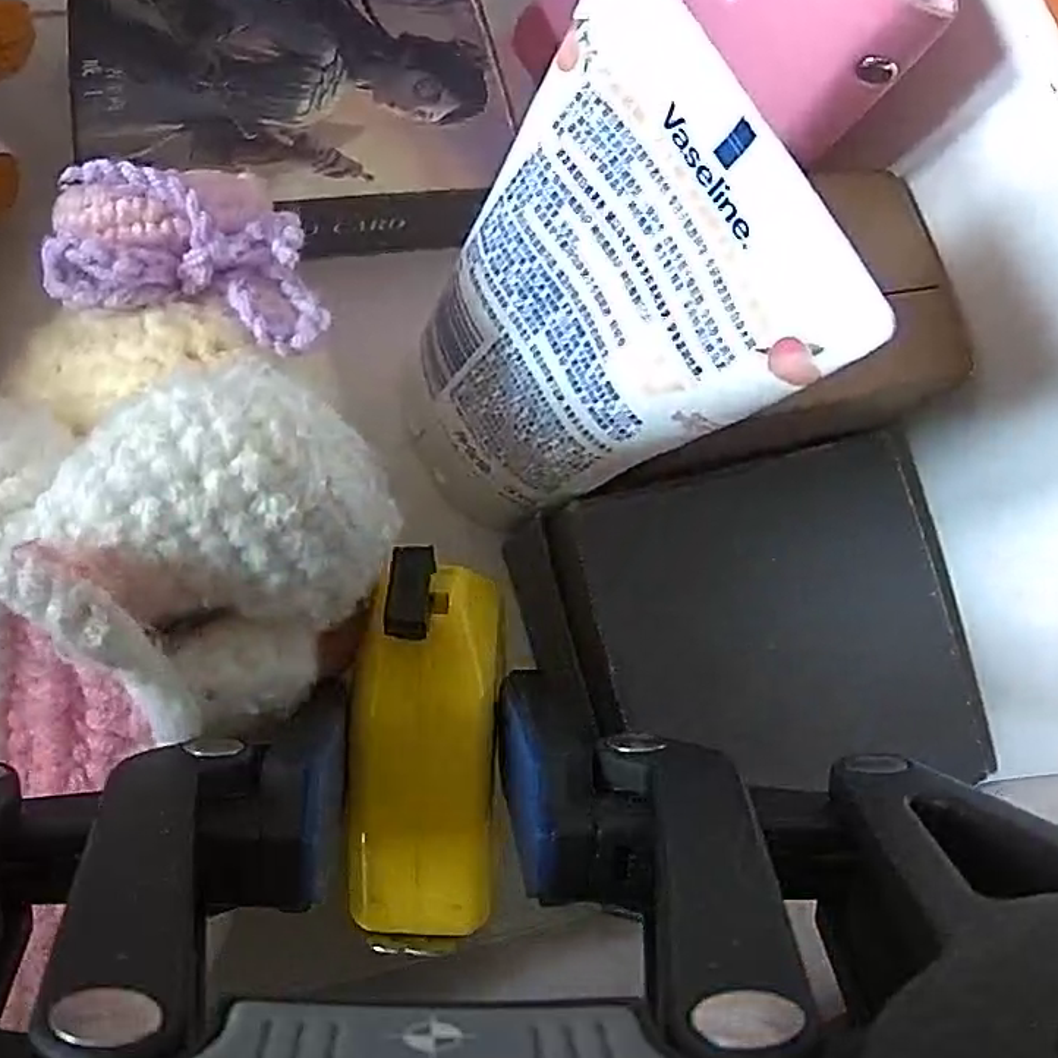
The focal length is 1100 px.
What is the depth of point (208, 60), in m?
0.20
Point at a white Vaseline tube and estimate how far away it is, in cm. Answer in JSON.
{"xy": [648, 280], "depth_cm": 13.9}
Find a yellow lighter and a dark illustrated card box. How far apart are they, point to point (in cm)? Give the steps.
Yellow lighter: pixel (424, 746), depth ~ 13.1 cm
Dark illustrated card box: pixel (283, 107), depth ~ 20.2 cm
Difference across the image ~ 10.5 cm
Depth difference = 20.2 - 13.1 = 7.1 cm
Total distance = sqrt(difference across the image**2 + depth difference**2) = sqrt(10.5**2 + 7.1**2) = 12.7 cm
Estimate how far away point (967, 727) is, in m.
0.18
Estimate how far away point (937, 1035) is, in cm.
5.4
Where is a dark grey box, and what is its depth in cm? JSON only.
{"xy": [770, 619], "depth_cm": 18.2}
